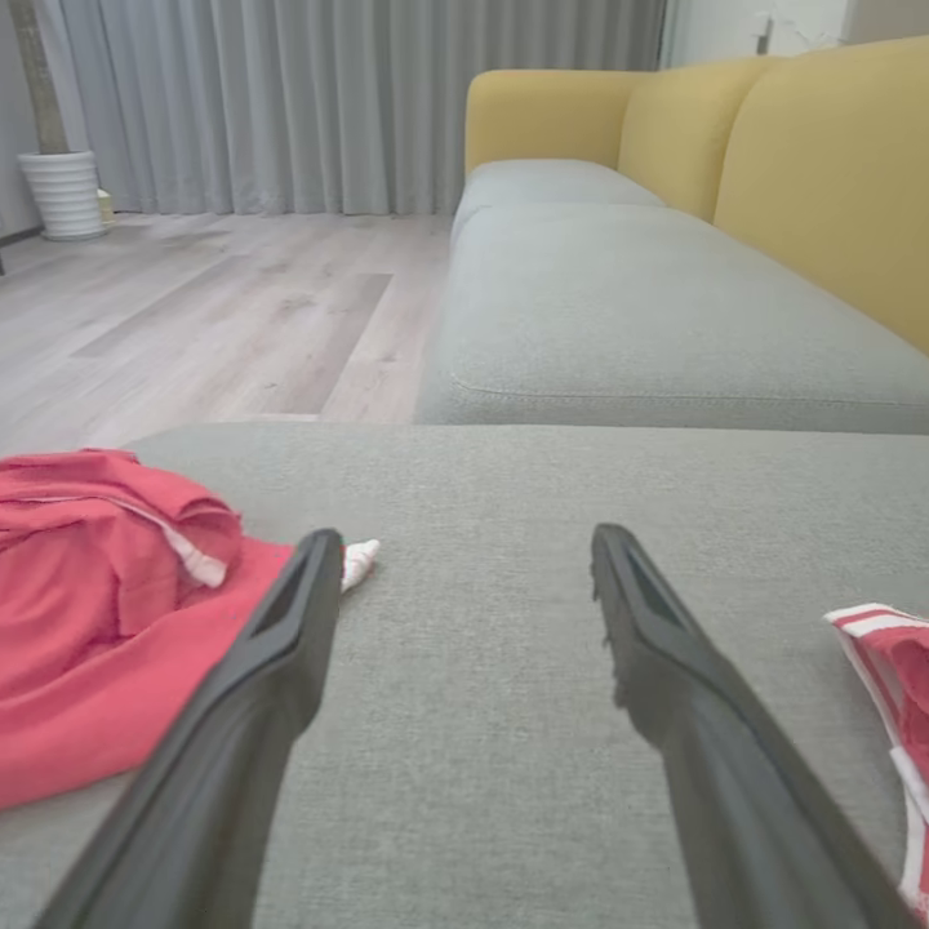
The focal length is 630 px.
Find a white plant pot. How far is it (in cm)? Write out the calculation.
Pixel: (58, 172)
Opposite edges: (33, 199), (97, 189)
Size in the image = √((97 - 33)² + (199 - 189)²) = 65 px
True size ≈ 28.8 cm
Depth = focal length × true size / size in the image = 630 × 28.8 / 65 = 279.1 cm
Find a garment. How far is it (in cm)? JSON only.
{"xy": [1, 681], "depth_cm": 22.2}
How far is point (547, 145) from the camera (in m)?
2.597
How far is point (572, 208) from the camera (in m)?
1.347
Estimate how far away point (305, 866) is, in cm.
19.2
